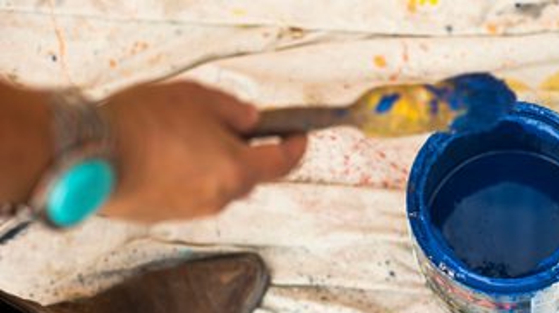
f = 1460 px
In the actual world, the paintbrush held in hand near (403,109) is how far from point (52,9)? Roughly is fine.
0.5 meters.
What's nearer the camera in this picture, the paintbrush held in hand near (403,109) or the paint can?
The paintbrush held in hand.
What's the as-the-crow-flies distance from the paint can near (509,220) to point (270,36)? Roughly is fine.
0.3 meters.
